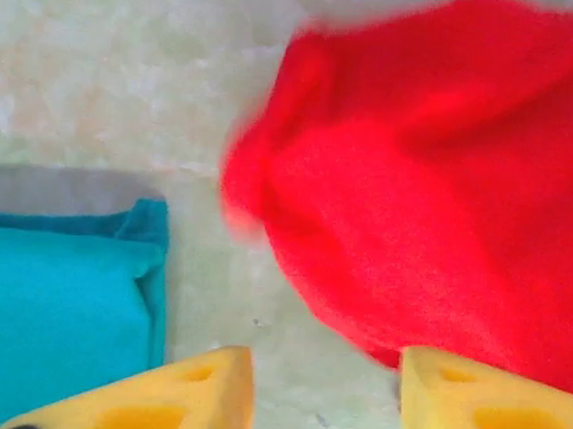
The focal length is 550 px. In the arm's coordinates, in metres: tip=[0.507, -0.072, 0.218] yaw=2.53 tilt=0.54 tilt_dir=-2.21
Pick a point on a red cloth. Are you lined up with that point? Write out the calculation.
Red cloth: pixel (506, 183)
Where the gripper would land: (320, 242)
Error right in the image ≈ 0.085 m
Error up in the image ≈ 0.028 m
Image right, in the arm's axes = (cos(yaw), sin(yaw)) = (cos(2.53), sin(2.53)) = (-0.819, 0.574)
Image up, in the arm's axes = (-sin(yaw), cos(yaw)) = (-0.574, -0.819)
Move = error right * image right + error up * image up = 0.085 * (-0.819, 0.574) + 0.028 * (-0.574, -0.819) = (-0.086, 0.026) m
New position = tip + move = (0.507, -0.072) + (-0.086, 0.026) = (0.421, -0.046) m
Length of the move = sqrt((-0.086)^2 + 0.026^2) = 0.090 m
Lined up (within 0.02 m)? 0.090 >= 0.02, so no
